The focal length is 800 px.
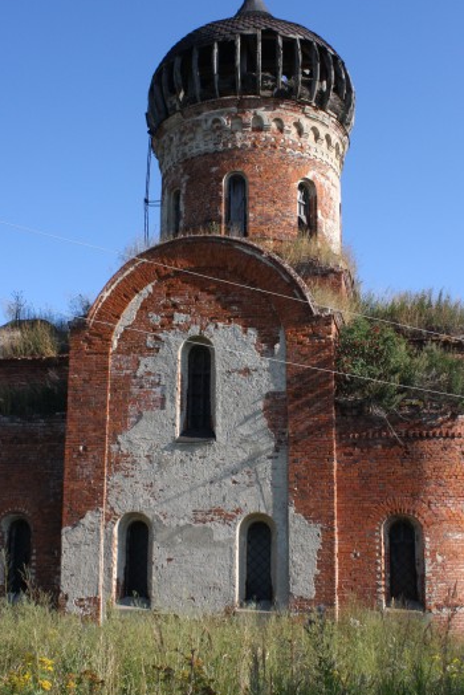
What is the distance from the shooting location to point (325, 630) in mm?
8159

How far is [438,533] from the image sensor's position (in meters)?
12.5

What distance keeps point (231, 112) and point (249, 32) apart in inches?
70.3

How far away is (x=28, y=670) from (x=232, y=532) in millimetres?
6702

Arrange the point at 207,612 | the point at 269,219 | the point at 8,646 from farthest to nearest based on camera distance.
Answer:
1. the point at 269,219
2. the point at 207,612
3. the point at 8,646

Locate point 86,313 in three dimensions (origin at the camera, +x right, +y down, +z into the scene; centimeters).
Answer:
(-265, -62, 1466)

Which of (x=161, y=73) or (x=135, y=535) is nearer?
(x=135, y=535)

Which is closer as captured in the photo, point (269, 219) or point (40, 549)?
point (40, 549)

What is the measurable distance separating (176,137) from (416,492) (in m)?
10.7

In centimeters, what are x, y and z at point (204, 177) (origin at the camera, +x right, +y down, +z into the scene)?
(-63, -392, 1850)

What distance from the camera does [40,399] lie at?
1550cm

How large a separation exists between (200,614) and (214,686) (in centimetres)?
644

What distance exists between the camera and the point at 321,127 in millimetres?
18810

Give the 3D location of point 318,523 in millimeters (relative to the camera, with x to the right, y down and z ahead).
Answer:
(1373, 2776, 12676)

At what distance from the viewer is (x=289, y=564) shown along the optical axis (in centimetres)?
1269

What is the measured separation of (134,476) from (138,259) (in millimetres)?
3927

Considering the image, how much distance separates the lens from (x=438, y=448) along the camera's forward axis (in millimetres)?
12818

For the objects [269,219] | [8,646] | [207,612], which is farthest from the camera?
[269,219]

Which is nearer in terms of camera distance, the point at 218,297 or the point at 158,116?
the point at 218,297

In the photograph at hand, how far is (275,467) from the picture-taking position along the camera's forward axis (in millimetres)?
13187

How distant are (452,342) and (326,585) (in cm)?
573

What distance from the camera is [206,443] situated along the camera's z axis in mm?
13577

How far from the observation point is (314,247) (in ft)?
55.2
